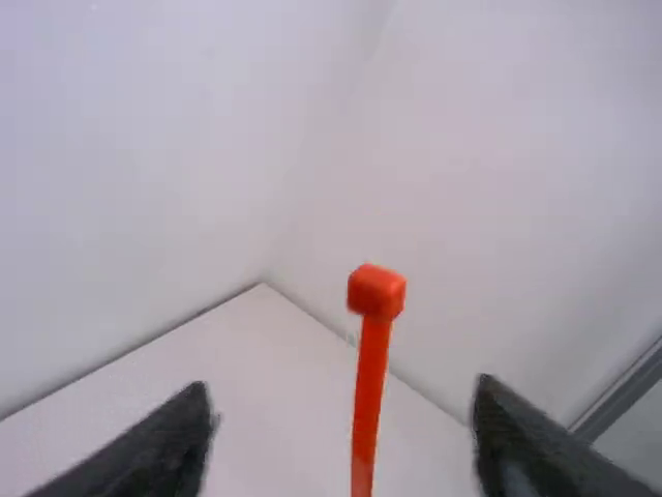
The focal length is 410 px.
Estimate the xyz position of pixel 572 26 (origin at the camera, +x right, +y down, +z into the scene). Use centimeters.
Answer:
(41.6, -40.4, 71.5)

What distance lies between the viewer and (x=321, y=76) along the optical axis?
732 mm

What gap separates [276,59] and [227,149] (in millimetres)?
152

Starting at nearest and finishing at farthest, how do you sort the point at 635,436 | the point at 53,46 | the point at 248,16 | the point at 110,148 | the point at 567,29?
the point at 53,46, the point at 110,148, the point at 248,16, the point at 567,29, the point at 635,436

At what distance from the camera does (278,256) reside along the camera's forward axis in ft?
3.38

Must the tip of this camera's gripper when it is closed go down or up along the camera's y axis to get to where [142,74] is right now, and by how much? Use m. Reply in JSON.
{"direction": "up", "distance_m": 0.219}

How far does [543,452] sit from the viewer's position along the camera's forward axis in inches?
2.49

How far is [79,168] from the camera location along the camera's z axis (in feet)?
1.35

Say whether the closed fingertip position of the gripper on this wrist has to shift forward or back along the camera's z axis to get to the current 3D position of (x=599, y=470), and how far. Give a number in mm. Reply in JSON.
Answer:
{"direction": "back", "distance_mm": 39}

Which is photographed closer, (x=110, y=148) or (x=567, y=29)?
(x=110, y=148)

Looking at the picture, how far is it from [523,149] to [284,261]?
598mm

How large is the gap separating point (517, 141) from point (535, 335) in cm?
40.5

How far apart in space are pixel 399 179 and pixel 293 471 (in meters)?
0.60

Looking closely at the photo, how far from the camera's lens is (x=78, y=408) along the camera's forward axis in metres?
0.54

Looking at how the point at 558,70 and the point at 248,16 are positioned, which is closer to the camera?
the point at 248,16

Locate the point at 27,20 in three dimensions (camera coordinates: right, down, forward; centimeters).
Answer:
(-23.6, -17.5, 30.3)

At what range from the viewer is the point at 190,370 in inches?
27.22

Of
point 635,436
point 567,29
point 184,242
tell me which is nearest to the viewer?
point 184,242

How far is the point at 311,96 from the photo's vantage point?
747 millimetres

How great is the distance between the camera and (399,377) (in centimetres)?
98.2

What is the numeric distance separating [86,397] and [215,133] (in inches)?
16.22

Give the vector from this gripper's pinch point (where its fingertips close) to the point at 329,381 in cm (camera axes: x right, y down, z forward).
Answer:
(-2.2, 23.7, 75.3)

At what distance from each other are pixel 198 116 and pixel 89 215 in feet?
0.59

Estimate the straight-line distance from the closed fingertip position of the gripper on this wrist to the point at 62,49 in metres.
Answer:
0.39

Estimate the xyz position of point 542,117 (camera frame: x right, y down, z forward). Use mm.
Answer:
(385, -256, 762)

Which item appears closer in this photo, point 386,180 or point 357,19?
point 357,19

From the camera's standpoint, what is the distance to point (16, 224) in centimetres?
38.3
